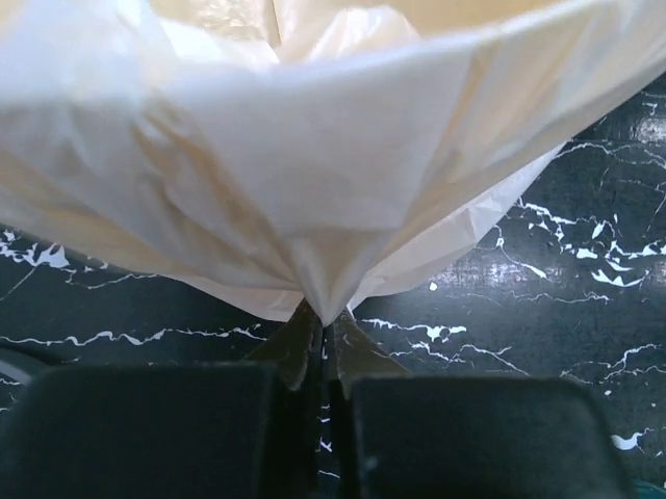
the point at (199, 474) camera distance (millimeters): 38
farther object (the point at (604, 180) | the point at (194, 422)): point at (604, 180)
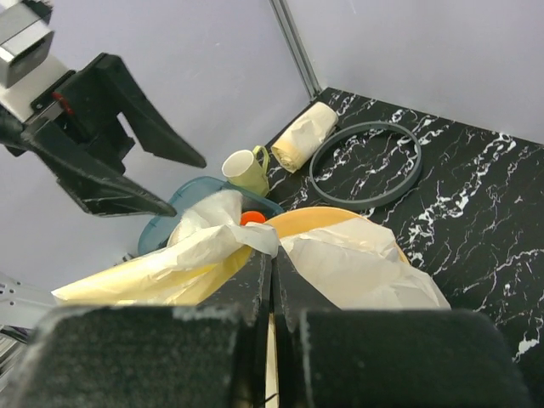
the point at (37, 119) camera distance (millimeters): 243
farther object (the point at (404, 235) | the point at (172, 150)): point at (404, 235)
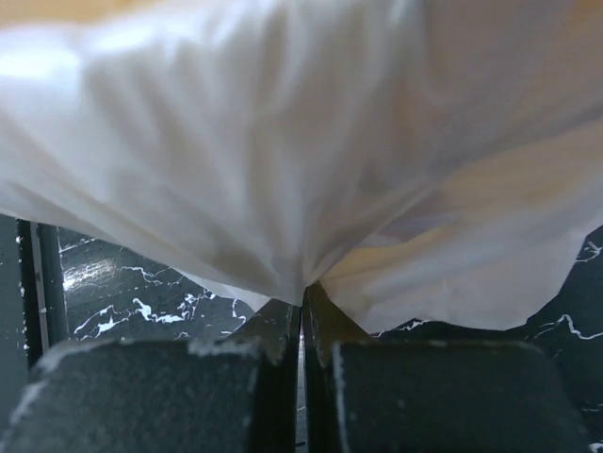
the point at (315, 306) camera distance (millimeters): 102
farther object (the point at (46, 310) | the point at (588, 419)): point at (46, 310)
